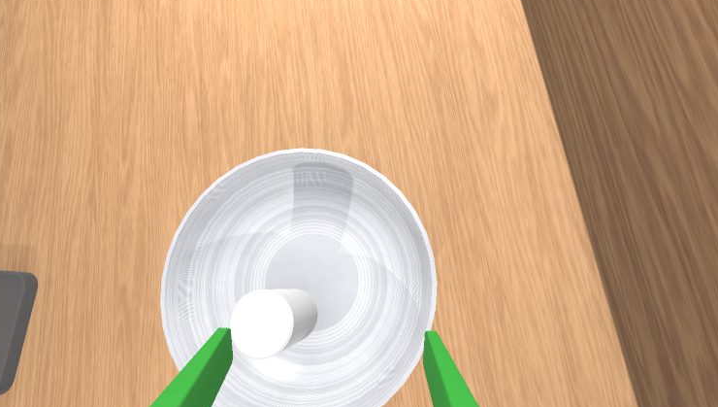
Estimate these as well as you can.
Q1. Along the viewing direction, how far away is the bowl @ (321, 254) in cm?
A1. 29 cm.

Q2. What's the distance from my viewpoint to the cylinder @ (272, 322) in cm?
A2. 21 cm.

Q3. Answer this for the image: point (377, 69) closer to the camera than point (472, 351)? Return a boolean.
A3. False

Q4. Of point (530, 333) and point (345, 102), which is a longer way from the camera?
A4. Point (345, 102).

